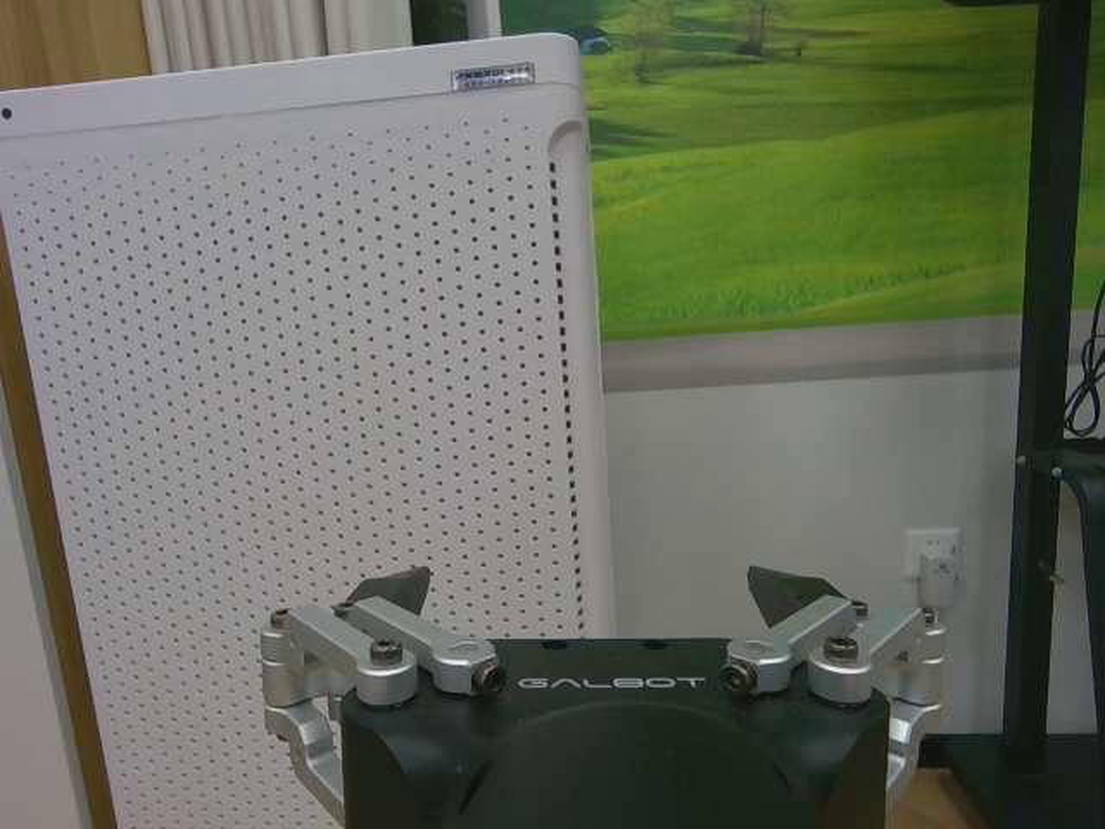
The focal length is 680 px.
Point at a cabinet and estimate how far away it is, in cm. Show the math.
Location: (294, 430)
Edge pixels: (51, 470), (602, 412)
Apparent span = sqrt((602 - 51)^2 + (470 - 412)^2) = 554 px
Physical span ≈ 54.4 cm
Distance = focal length * physical span / apparent span = 680 * 54.4 / 554 = 66.8 cm
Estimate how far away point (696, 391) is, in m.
1.113
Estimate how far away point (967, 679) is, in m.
1.151
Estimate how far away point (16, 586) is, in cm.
72.1
